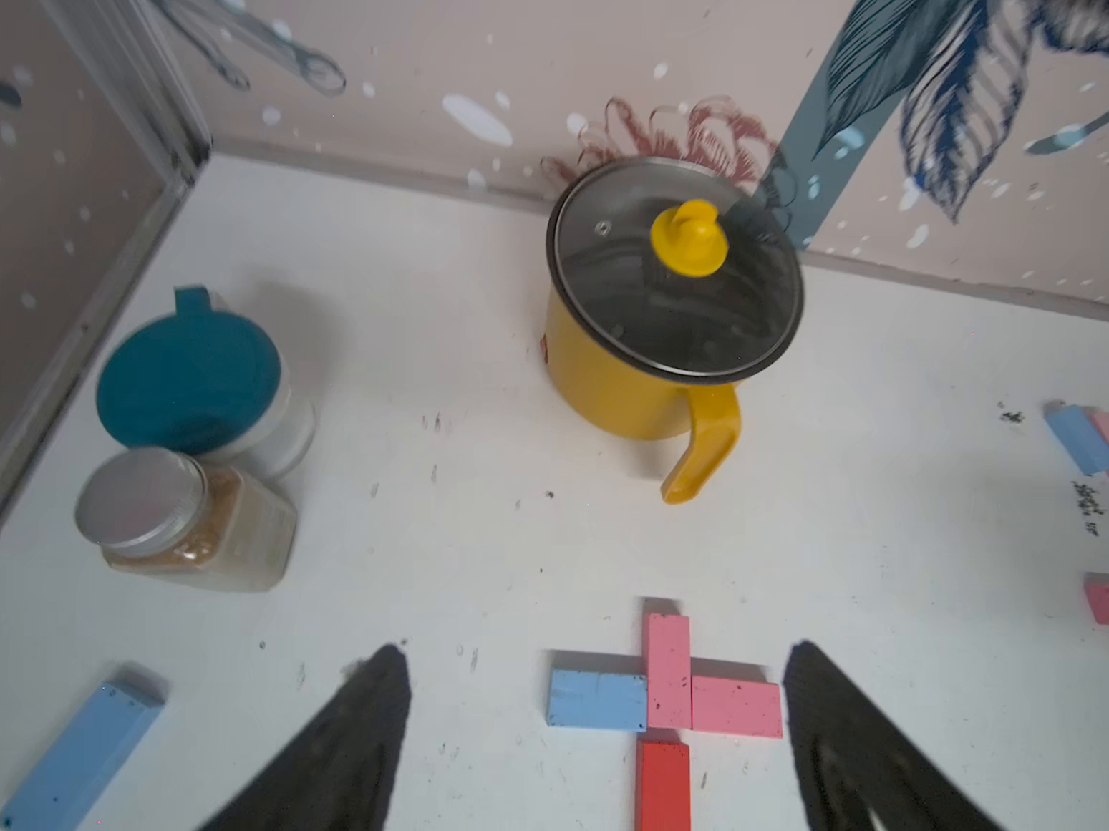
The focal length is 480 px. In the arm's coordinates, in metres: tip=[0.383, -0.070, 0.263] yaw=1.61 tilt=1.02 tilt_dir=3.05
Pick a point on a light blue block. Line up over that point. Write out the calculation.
Light blue block: pixel (598, 700)
Where the gripper would land: (513, 689)
Error right in the image ≈ 0.050 m
Error up in the image ≈ -0.006 m
Image right, in the arm's axes = (cos(yaw), sin(yaw)) = (cos(1.61), sin(1.61)) = (-0.039, 0.999)
Image up, in the arm's axes = (-sin(yaw), cos(yaw)) = (-0.999, -0.039)
Move = error right · image right + error up · image up = 0.050 · (-0.039, 0.999) + (-0.006) · (-0.999, -0.039) = (0.004, 0.050) m
Goal = tip + move = (0.383, -0.070) + (0.004, 0.050) = (0.387, -0.020) m
Distance to move = √(0.004² + 0.050²) = 0.050 m
Already lined up (within 0.02 m)? 0.050 ≥ 0.02, so no
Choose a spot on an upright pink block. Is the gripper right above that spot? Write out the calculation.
Upright pink block: pixel (669, 672)
Where the gripper would land: (513, 689)
Error right in the image ≈ 0.095 m
Error up in the image ≈ 0.008 m
Image right, in the arm's axes = (cos(yaw), sin(yaw)) = (cos(1.61), sin(1.61)) = (-0.039, 0.999)
Image up, in the arm's axes = (-sin(yaw), cos(yaw)) = (-0.999, -0.039)
Move = error right · image right + error up · image up = 0.095 · (-0.039, 0.999) + 0.008 · (-0.999, -0.039) = (-0.012, 0.095) m
Goal = tip + move = (0.383, -0.070) + (-0.012, 0.095) = (0.371, 0.025) m
Distance to move = √((-0.012)² + 0.095²) = 0.096 m
Lined up (within 0.02 m)? 0.096 ≥ 0.02, so no
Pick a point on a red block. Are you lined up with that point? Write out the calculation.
Red block: pixel (662, 786)
Where the gripper would land: (513, 689)
Error right in the image ≈ 0.088 m
Error up in the image ≈ -0.045 m
Image right, in the arm's axes = (cos(yaw), sin(yaw)) = (cos(1.61), sin(1.61)) = (-0.039, 0.999)
Image up, in the arm's axes = (-sin(yaw), cos(yaw)) = (-0.999, -0.039)
Move = error right · image right + error up · image up = 0.088 · (-0.039, 0.999) + (-0.045) · (-0.999, -0.039) = (0.042, 0.090) m
Goal = tip + move = (0.383, -0.070) + (0.042, 0.090) = (0.425, 0.020) m
Distance to move = √(0.042² + 0.090²) = 0.099 m
Lined up (within 0.02 m)? 0.099 ≥ 0.02, so no
